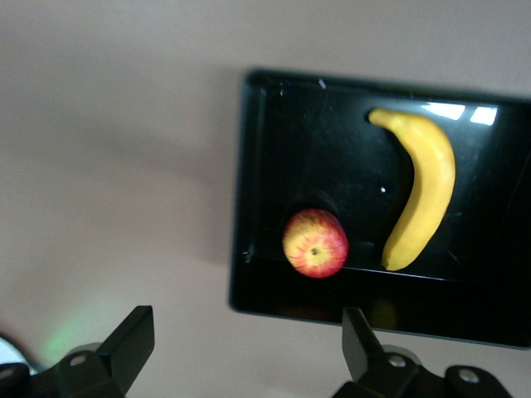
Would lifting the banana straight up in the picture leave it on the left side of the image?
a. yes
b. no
b.
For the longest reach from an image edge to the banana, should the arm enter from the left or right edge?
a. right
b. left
b.
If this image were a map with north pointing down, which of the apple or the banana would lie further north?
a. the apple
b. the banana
a.
